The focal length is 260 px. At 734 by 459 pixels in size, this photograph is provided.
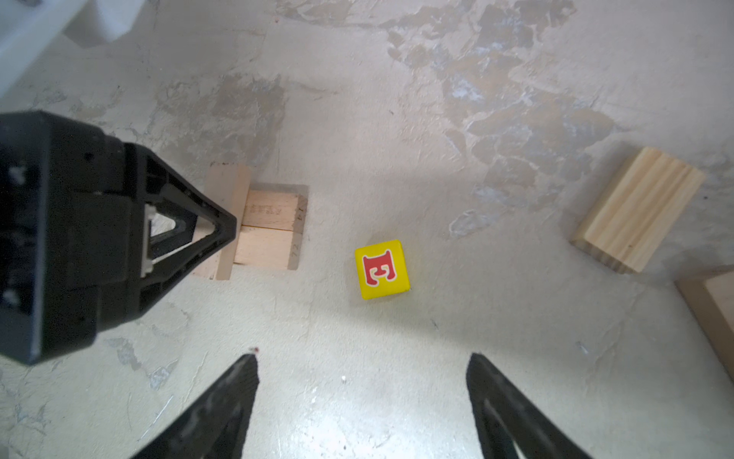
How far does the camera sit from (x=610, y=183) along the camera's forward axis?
152 millimetres

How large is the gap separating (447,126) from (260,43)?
0.183m

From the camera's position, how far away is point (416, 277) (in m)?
0.167

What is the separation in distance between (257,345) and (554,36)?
0.936 feet

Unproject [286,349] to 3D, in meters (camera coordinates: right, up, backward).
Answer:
(-0.052, -0.079, -0.177)

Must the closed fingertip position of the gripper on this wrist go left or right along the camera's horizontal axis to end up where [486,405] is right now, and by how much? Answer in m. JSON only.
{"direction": "right", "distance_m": 0.040}

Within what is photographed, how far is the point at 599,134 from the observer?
0.521 feet

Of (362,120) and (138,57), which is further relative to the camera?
(138,57)

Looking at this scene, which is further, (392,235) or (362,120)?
(362,120)

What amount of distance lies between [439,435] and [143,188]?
186 millimetres

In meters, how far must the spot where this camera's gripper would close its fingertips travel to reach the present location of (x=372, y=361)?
0.076

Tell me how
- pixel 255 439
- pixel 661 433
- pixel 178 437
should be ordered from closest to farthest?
pixel 178 437 < pixel 661 433 < pixel 255 439

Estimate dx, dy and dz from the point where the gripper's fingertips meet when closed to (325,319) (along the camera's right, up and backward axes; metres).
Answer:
(-0.024, -0.009, -0.080)

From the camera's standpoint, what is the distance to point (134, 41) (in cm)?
27.2

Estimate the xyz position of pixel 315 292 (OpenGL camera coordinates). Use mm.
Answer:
(-33, -44, -180)

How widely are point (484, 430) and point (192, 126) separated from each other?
28.4cm

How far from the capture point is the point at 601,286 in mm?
145

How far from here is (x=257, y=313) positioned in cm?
18.6

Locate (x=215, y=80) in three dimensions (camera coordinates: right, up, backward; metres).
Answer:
(-0.134, 0.123, -0.236)

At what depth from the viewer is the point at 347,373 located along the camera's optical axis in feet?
0.542

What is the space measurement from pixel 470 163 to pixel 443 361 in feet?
0.389

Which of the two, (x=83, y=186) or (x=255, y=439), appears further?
(x=255, y=439)

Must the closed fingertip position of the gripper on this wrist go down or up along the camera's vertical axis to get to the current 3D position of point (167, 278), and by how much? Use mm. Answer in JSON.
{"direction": "up", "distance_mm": 28}

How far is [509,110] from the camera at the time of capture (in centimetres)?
17.3

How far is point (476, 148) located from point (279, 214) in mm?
141

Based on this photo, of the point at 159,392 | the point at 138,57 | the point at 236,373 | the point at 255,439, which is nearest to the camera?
the point at 236,373

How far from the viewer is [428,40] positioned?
0.643 ft
